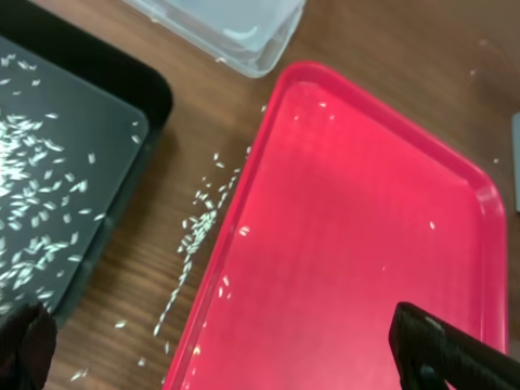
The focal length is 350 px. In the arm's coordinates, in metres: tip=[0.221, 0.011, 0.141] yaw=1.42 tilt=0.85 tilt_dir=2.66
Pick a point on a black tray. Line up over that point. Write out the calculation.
Black tray: at (33, 30)
Going straight down, the gripper lands at: (136, 317)
Error right in the image ≈ -0.094 m
Error up in the image ≈ 0.192 m
Image right, in the arm's axes = (cos(yaw), sin(yaw)) = (cos(1.42), sin(1.42)) = (0.150, 0.989)
Image up, in the arm's axes = (-sin(yaw), cos(yaw)) = (-0.989, 0.150)
Move = error right × image right + error up × image up = -0.094 × (0.150, 0.989) + 0.192 × (-0.989, 0.150) = (-0.204, -0.064) m
Target = tip + move = (0.221, 0.011) + (-0.204, -0.064) = (0.017, -0.053) m
Distance to move = √((-0.204)² + (-0.064)²) = 0.214 m
Lined up to begin with (within 0.02 m)? 0.214 ≥ 0.02, so no
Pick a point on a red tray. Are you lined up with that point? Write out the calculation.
Red tray: at (365, 225)
Going straight down, the gripper lands at: (136, 317)
Error right in the image ≈ 0.201 m
Error up in the image ≈ 0.083 m
Image right, in the arm's axes = (cos(yaw), sin(yaw)) = (cos(1.42), sin(1.42)) = (0.150, 0.989)
Image up, in the arm's axes = (-sin(yaw), cos(yaw)) = (-0.989, 0.150)
Move = error right × image right + error up × image up = 0.201 × (0.150, 0.989) + 0.083 × (-0.989, 0.150) = (-0.052, 0.211) m
Target = tip + move = (0.221, 0.011) + (-0.052, 0.211) = (0.169, 0.222) m
Distance to move = √((-0.052)² + 0.211²) = 0.217 m
Lined up (within 0.02 m)? 0.217 ≥ 0.02, so no
